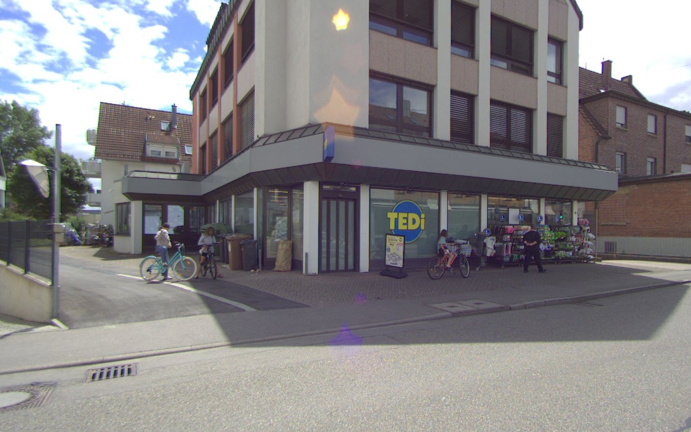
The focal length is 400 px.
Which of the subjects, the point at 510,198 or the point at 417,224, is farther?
the point at 510,198

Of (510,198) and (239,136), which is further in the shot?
(510,198)

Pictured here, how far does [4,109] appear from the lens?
57.6 metres

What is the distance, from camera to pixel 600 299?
29.9 ft

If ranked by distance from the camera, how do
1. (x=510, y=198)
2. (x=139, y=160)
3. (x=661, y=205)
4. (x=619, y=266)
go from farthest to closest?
(x=139, y=160) → (x=661, y=205) → (x=510, y=198) → (x=619, y=266)

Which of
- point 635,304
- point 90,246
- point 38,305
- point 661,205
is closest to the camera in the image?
point 38,305

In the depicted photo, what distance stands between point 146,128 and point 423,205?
112 ft

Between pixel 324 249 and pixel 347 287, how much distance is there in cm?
225

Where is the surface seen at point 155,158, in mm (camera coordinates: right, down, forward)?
(-16663, -4795, 35918)

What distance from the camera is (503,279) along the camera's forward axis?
11070 mm

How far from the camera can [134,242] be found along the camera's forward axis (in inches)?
790

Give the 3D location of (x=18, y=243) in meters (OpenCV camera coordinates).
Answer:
(-7.36, 0.60, 9.24)

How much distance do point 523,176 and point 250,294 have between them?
34.0 feet

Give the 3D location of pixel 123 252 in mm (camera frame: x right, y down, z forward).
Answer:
(-10695, 1709, 19652)

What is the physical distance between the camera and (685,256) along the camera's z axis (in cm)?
1768

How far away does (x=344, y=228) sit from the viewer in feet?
39.0

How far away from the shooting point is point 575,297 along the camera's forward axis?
9.45 m

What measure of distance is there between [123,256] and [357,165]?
12.5 m

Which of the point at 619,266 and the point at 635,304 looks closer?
the point at 635,304

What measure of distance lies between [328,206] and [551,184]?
29.2 ft

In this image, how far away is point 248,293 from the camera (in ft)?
27.5

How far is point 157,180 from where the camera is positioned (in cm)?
2023

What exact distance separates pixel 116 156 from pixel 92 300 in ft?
103
